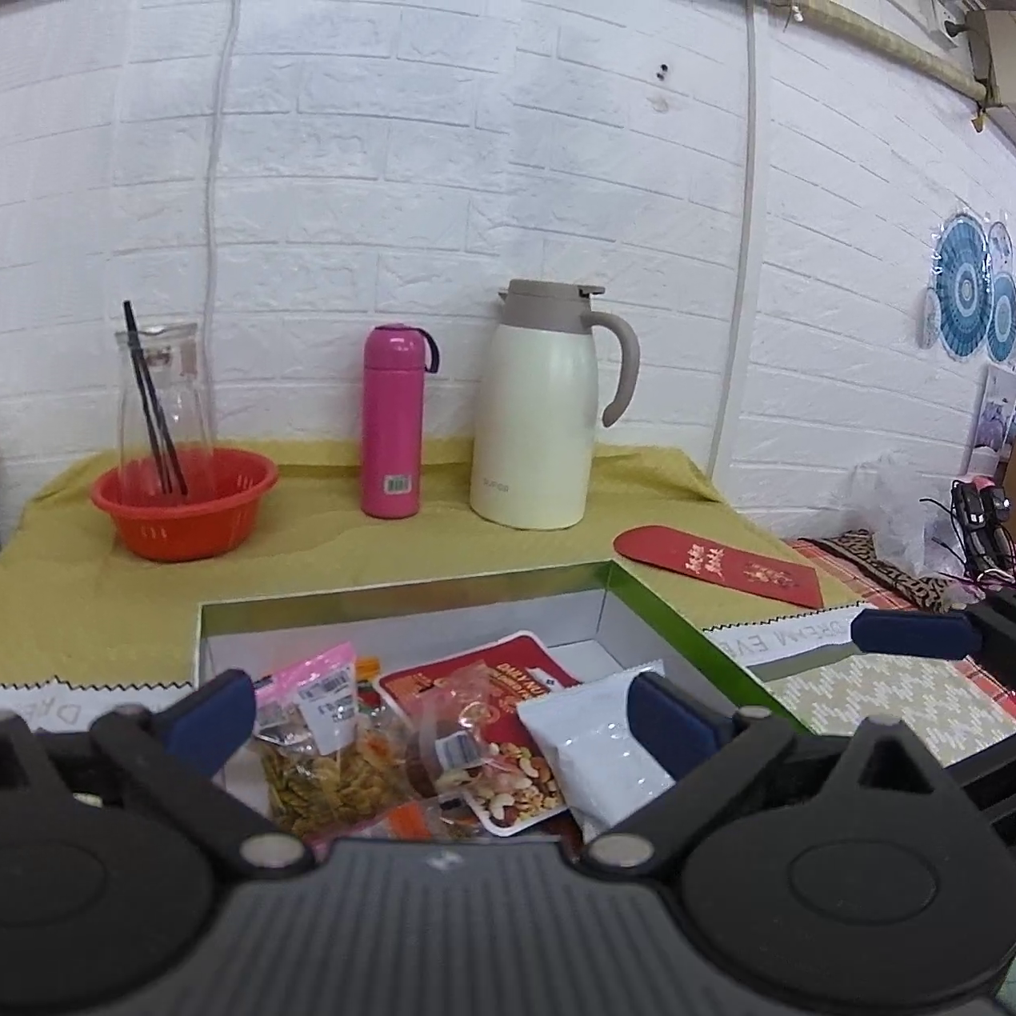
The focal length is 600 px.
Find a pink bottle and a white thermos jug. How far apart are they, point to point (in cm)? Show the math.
Pink bottle: at (398, 366), depth ≈ 57.4 cm
White thermos jug: at (535, 406), depth ≈ 58.6 cm
Gap in the image plane ≈ 14.2 cm
Depth gap = 58.6 − 57.4 = 1.2 cm
Total distance = √(gap in the image plane² + depth gap²) = √(14.2² + 1.2²) = 14.3 cm
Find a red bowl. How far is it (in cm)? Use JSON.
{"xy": [202, 529], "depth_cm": 48.8}
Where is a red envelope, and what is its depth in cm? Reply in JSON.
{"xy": [660, 546], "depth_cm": 59.7}
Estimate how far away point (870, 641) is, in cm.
18.6
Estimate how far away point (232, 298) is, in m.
0.571
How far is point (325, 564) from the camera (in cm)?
52.5
